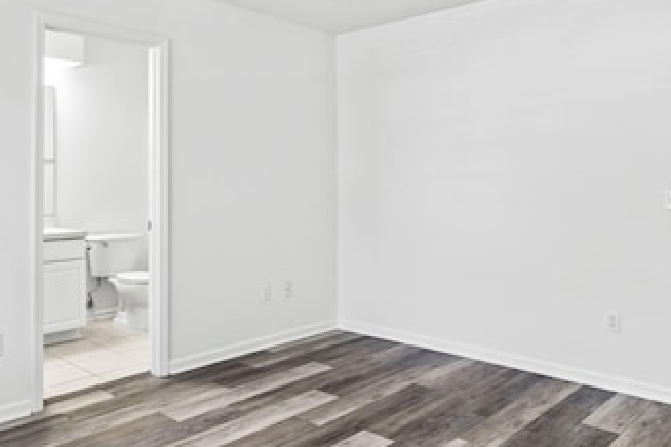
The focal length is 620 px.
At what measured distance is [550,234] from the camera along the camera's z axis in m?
4.07

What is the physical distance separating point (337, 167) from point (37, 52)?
262 centimetres

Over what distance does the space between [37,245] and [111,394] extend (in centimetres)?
99

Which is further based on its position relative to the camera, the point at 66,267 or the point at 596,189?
the point at 66,267

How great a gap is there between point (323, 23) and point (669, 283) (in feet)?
9.64

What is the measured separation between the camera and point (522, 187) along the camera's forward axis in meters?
4.17

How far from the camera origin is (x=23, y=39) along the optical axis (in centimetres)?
309

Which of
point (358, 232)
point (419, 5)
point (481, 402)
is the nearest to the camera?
point (481, 402)

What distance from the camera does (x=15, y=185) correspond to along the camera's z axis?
123 inches

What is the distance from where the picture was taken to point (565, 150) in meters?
3.98

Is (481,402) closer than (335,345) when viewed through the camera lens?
Yes

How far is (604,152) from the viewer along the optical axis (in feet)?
12.5

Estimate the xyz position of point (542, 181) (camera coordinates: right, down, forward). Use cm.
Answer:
(132, -28, 408)

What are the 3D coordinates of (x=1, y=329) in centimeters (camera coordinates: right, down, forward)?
(-173, 54, 310)

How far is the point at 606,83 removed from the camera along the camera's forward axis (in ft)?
12.4

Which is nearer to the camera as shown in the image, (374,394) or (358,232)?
(374,394)

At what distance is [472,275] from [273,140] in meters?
1.74

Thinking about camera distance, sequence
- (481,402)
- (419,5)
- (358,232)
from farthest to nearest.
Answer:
1. (358,232)
2. (419,5)
3. (481,402)

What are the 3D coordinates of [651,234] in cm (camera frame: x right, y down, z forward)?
(179, 5, 369)

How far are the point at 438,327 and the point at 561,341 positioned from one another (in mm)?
886

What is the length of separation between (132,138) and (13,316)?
2.75 m

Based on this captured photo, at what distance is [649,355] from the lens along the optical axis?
374 centimetres

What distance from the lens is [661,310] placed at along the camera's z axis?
12.1 feet
